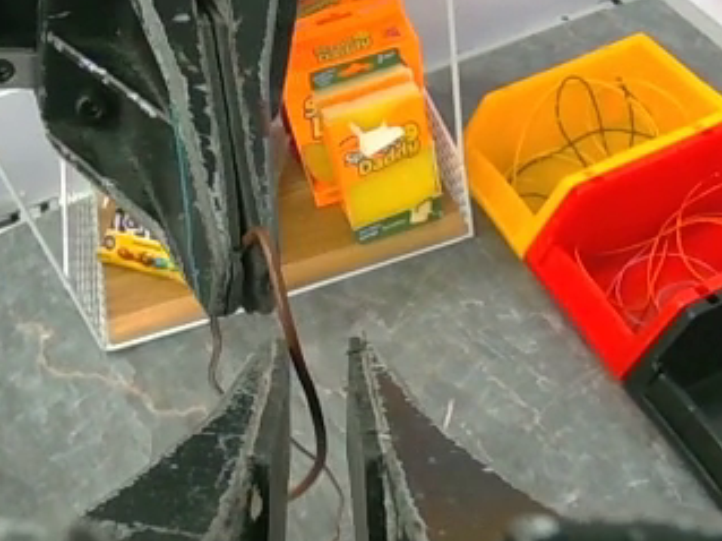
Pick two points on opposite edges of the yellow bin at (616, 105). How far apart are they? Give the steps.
Actual span ≈ 18.3 cm
Edge pixels: (473, 196), (675, 62)
Span in the image = √((675 - 473)² + (196 - 62)²) = 242 px
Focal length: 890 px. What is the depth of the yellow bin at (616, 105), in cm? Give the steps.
Depth = focal length × actual span / span in the image = 890 × 18.3 / 242 = 67.3 cm
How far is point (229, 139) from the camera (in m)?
0.159
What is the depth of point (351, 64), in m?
0.639
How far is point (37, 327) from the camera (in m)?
0.718
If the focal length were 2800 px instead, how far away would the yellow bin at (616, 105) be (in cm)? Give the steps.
Depth = focal length × actual span / span in the image = 2800 × 18.3 / 242 = 211.7 cm
